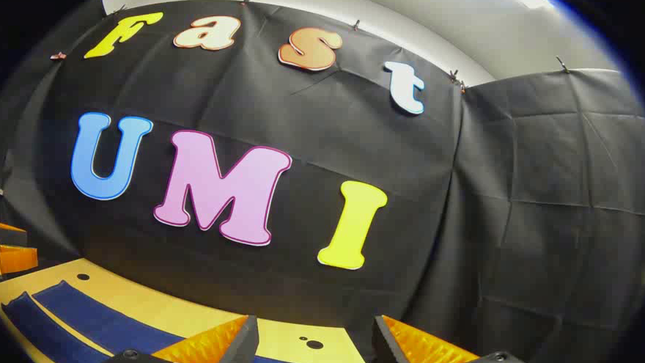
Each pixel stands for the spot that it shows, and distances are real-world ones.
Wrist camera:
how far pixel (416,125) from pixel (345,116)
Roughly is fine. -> 289 mm
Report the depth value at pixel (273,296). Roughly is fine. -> 645 mm
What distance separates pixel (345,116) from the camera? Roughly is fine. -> 745 mm
